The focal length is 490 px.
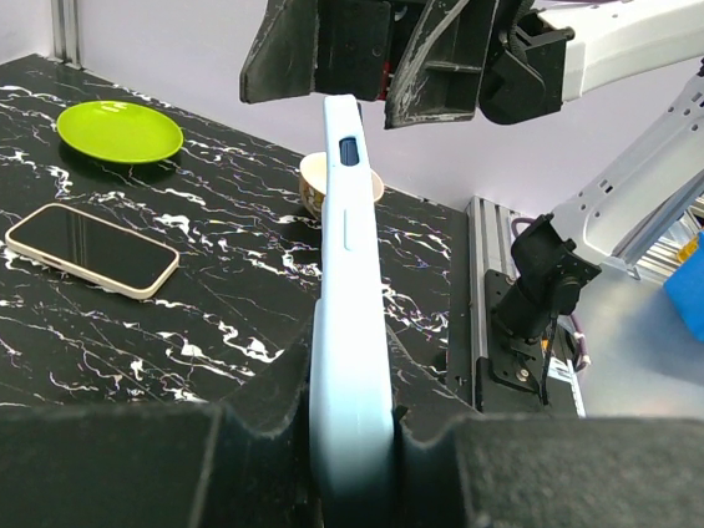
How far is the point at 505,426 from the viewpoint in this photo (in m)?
0.037

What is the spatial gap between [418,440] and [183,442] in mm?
35

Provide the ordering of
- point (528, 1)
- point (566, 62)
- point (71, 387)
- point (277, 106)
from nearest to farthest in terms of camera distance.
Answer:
point (528, 1) → point (566, 62) → point (71, 387) → point (277, 106)

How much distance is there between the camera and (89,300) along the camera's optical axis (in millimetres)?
457

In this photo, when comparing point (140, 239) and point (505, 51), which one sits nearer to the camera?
point (505, 51)

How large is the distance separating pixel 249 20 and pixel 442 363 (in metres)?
0.590

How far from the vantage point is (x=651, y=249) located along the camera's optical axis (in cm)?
92.4

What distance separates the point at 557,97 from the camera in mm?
359

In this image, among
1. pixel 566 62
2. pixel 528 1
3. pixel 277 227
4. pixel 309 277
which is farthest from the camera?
pixel 277 227

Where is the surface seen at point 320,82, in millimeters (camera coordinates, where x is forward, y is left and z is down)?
(280, 18, -104)

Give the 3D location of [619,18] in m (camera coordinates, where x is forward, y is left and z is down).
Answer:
(0.347, -0.194, -0.178)

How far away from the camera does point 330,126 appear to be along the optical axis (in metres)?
0.156

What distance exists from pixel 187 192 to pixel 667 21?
524mm

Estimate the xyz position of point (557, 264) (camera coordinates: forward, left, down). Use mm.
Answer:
(506, -216, 1)

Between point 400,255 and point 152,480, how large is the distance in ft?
2.094

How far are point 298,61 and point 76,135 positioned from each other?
0.495m

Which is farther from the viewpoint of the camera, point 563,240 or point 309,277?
point 309,277

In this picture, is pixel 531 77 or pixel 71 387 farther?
pixel 71 387

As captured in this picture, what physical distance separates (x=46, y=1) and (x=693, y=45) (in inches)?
33.97

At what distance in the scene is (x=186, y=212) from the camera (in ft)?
1.941

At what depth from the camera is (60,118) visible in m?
0.618

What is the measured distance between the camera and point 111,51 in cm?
81.0

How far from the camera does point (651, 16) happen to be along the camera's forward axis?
349 mm
